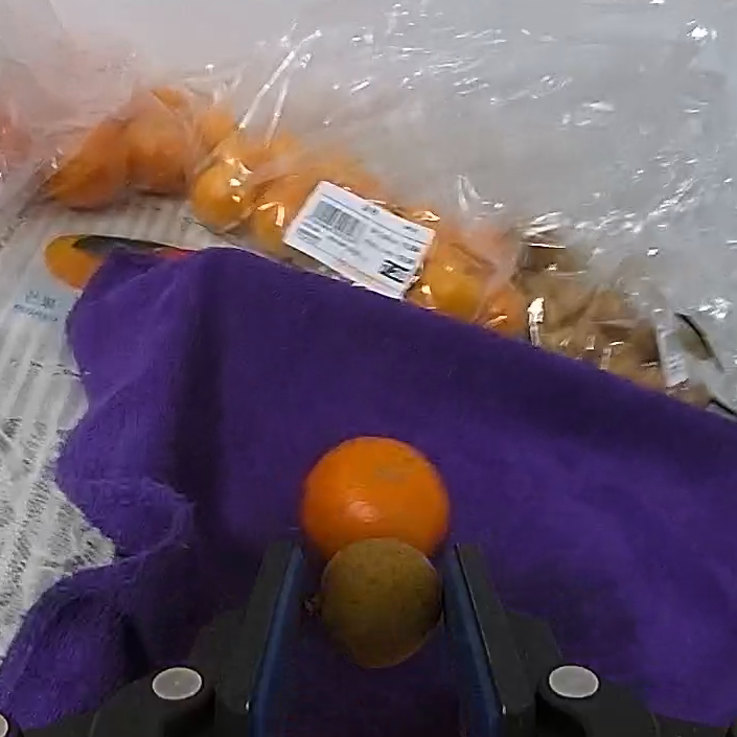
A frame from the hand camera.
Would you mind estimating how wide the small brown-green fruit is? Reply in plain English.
2.5 cm or so.
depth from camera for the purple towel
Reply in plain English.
I'd say 25.2 cm.
